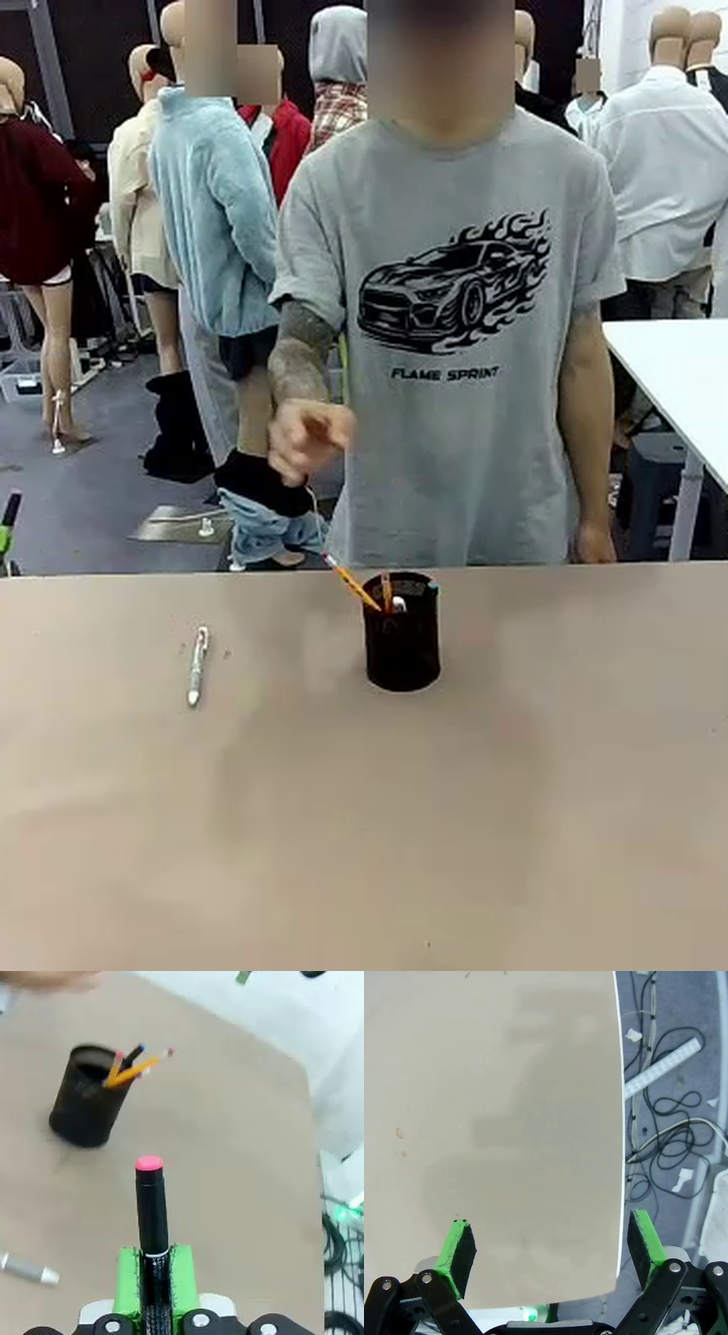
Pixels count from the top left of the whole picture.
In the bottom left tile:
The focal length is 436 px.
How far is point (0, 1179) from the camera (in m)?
0.446
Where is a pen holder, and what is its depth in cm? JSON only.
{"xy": [90, 1096], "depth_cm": 48.0}
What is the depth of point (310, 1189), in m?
0.654
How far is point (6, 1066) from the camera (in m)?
0.579
